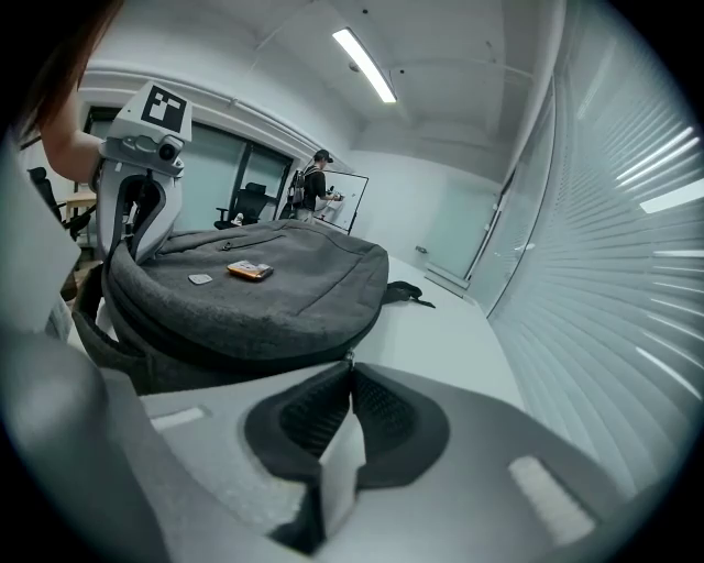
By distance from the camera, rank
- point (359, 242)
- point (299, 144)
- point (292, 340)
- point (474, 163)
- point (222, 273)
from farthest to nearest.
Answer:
point (299, 144), point (474, 163), point (359, 242), point (222, 273), point (292, 340)

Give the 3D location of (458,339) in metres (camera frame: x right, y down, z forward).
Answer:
(0.228, 0.128, 0.313)

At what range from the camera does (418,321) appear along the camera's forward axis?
32.4 centimetres

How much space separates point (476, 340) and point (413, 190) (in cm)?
300.1

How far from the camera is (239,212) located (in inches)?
90.49

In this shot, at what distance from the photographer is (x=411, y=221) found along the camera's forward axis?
271.0cm

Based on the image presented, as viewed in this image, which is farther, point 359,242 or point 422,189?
point 422,189

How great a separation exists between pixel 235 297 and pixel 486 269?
4.666 ft

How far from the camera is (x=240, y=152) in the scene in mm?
2054

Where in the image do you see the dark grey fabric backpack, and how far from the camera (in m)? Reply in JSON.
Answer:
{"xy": [276, 291], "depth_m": 0.171}

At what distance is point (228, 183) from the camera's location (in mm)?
2168

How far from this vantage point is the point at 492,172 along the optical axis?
1.883m

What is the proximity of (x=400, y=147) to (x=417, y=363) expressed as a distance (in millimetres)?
3787

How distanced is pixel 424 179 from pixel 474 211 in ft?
3.379

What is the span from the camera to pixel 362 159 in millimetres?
3154

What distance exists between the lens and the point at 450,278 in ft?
2.495

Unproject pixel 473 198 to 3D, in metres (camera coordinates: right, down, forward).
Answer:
(1.897, -1.293, 2.112)

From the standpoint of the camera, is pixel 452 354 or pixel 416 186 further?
pixel 416 186
